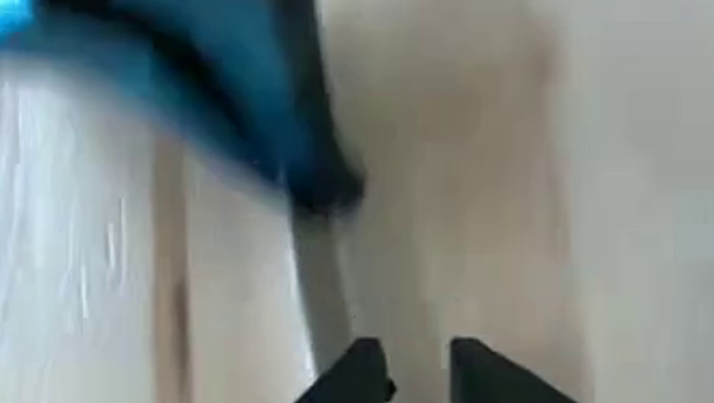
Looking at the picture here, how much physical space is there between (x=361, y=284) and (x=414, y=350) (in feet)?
0.062

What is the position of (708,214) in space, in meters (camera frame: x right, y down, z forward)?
(0.072, 0.003, 0.140)

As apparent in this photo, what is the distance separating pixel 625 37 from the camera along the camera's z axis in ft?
0.503

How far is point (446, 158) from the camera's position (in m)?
0.156

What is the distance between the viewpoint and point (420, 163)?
0.515 ft

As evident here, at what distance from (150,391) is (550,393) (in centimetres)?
10.7

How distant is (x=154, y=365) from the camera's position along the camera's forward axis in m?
0.159

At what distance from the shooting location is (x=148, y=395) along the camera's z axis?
0.518 feet

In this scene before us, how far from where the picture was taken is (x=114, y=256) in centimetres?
16.9

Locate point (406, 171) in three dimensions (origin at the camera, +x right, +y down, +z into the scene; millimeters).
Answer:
(11, -7, 157)

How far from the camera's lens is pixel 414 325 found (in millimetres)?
148

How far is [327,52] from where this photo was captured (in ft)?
0.556

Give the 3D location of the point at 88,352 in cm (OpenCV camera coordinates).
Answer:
(-6.5, 3.7, 16.4)

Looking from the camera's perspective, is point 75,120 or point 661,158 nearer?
point 661,158

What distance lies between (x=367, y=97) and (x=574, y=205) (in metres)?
0.053

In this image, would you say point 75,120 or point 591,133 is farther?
point 75,120

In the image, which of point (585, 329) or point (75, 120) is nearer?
point (585, 329)

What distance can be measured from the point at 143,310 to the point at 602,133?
11.2cm

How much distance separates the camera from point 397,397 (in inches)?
5.71

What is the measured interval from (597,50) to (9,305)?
15.4 centimetres

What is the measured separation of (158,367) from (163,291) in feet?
0.059
